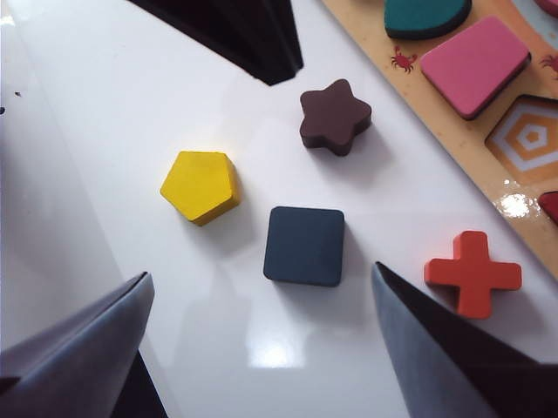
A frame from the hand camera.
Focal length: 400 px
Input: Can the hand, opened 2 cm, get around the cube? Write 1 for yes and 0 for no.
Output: 0
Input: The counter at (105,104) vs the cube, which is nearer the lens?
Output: Should be the cube.
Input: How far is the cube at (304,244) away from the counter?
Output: Approximately 14.0 cm.
